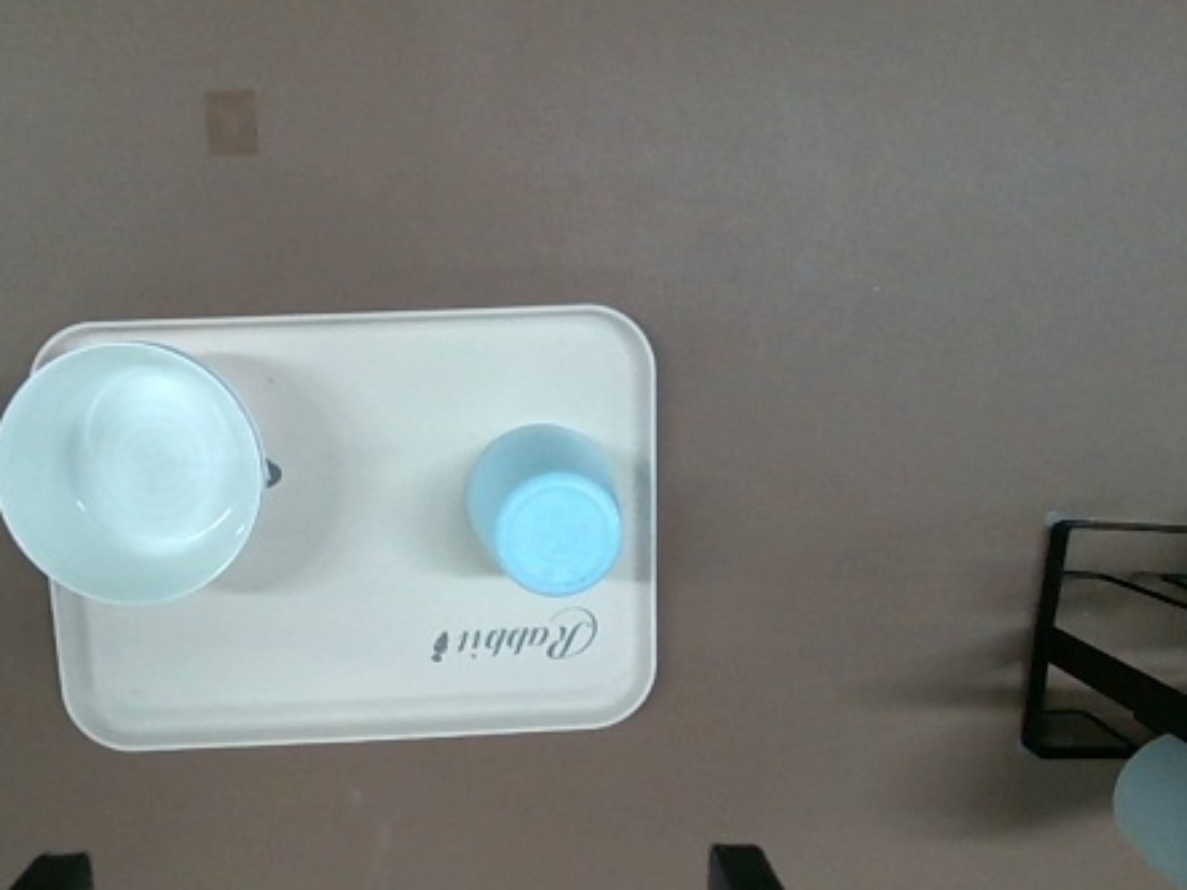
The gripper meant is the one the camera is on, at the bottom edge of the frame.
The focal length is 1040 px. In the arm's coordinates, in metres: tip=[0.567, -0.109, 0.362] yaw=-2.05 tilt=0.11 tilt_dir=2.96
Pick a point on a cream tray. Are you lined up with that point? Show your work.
Cream tray: pixel (357, 703)
Spot straight below the gripper: (427, 460)
Error right in the picture ≈ -0.040 m
Error up in the picture ≈ -0.128 m
Picture right, in the arm's axes = (cos(yaw), sin(yaw)) = (cos(-2.05), sin(-2.05)) = (-0.461, -0.887)
Picture up, in the arm's axes = (-sin(yaw), cos(yaw)) = (0.887, -0.461)
Move = error right × picture right + error up × picture up = -0.040 × (-0.461, -0.887) + (-0.128) × (0.887, -0.461) = (-0.095, 0.094) m
New position = tip + move = (0.567, -0.109) + (-0.095, 0.094) = (0.472, -0.015) m
Length of the move = √((-0.095)² + 0.094²) = 0.134 m
Lined up (within 0.02 m)? 0.134 ≥ 0.02, so no
